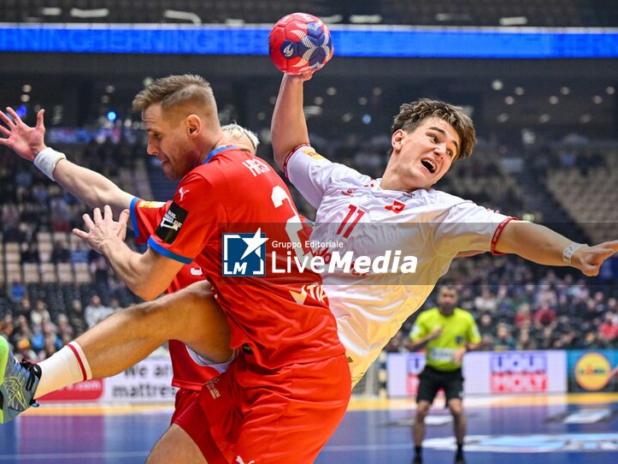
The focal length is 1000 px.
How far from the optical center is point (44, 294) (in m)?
22.7

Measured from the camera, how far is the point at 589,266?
3719 millimetres

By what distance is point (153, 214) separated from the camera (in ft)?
16.4

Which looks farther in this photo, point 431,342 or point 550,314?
point 550,314

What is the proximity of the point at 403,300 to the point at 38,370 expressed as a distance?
1.66 metres

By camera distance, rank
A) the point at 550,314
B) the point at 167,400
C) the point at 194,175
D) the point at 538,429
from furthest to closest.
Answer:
the point at 550,314
the point at 167,400
the point at 538,429
the point at 194,175

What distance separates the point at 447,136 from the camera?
4.72 meters

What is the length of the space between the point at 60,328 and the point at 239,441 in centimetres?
1732

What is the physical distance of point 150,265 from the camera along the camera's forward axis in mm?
4002

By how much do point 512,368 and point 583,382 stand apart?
165cm

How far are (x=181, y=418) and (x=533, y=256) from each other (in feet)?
5.59

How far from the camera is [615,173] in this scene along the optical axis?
33.6 metres

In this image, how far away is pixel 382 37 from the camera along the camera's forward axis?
102 feet

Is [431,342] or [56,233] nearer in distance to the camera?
[431,342]

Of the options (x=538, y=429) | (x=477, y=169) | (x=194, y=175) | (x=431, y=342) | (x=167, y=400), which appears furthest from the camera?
(x=477, y=169)

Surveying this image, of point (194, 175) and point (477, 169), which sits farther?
point (477, 169)

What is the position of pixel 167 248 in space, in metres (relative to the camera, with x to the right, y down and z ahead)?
(-0.57, 0.07, 3.97)

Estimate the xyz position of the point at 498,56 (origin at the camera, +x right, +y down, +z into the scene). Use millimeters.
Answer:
(5980, -5508, 31576)

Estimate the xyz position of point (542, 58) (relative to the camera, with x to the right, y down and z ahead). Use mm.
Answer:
(7511, -5570, 32260)

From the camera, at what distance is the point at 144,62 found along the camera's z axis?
2977cm

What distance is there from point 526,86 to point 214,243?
32.6 meters

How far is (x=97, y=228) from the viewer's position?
426 cm

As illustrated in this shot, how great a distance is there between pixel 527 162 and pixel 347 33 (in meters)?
8.09
